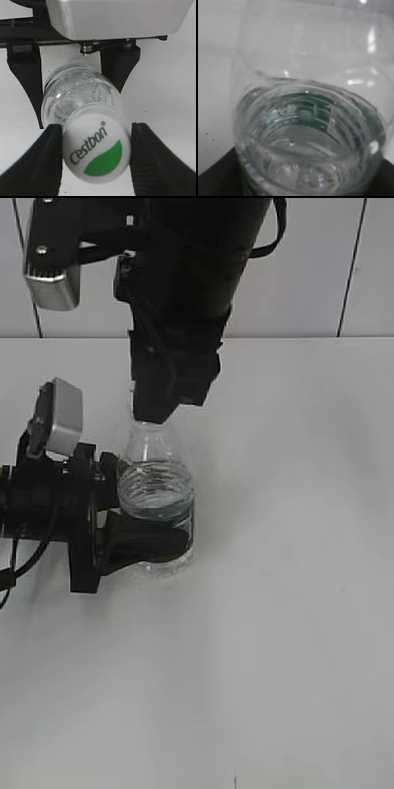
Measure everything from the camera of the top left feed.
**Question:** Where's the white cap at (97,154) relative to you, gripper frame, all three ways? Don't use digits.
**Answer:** Zero millimetres left, zero millimetres down, seven millimetres back.

